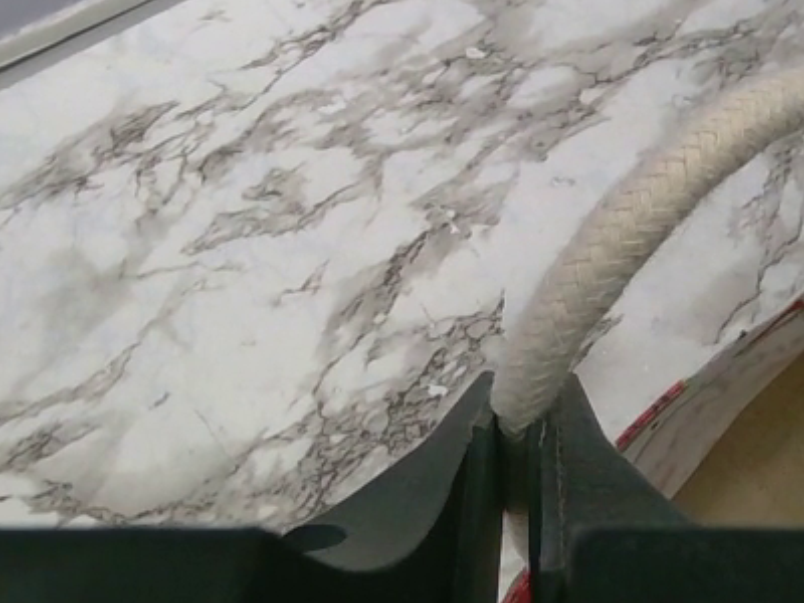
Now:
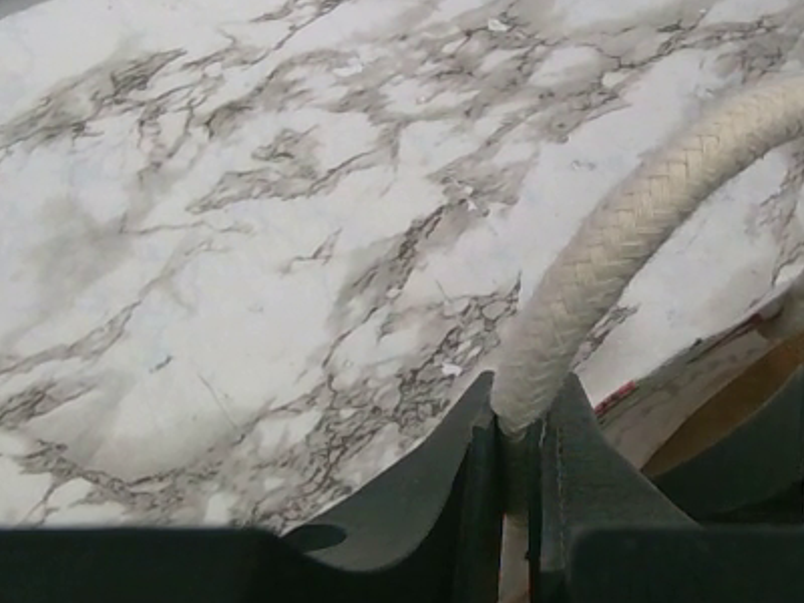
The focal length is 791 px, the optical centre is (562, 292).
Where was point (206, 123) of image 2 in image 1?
[198, 169]
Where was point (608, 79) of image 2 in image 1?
[585, 95]
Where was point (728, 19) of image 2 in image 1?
[704, 27]
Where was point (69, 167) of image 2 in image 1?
[72, 220]
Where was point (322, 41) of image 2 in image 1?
[307, 82]
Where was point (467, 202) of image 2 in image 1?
[449, 225]
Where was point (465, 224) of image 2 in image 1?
[448, 247]
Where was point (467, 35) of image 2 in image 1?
[446, 64]
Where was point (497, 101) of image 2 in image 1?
[477, 125]
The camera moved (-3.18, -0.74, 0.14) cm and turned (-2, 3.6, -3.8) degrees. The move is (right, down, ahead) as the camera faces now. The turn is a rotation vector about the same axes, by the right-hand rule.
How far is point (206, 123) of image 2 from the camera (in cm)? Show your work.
Match in image 1: (198, 169)
Lens distortion: small
Without the rotation = (198, 169) rotated by (2, -3.6, 3.8) degrees = (144, 110)
Parallax in x = 144 - 206 = -62 px
Pixels from centre = 144 - 562 = -418 px
Depth = (focal length * move right - pixels from centre * move ahead) / parallax = (791 * (-3.18) - (-418) * 0.14) / (-62) = (-2515.38 - (-58.52)) / (-62) = -2456.86 / (-62) = 39.6 cm
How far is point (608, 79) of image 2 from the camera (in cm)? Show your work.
Match in image 1: (585, 95)
Lens distortion: small
Without the rotation = (585, 95) rotated by (2, -3.6, 3.8) degrees = (549, 66)
Parallax in x = 549 - 608 = -59 px
Pixels from centre = 549 - 562 = -13 px
Depth = (focal length * move right - pixels from centre * move ahead) / parallax = (791 * (-3.18) - (-13) * 0.14) / (-59) = (-2515.38 - (-1.82)) / (-59) = -2513.56 / (-59) = 42.6 cm
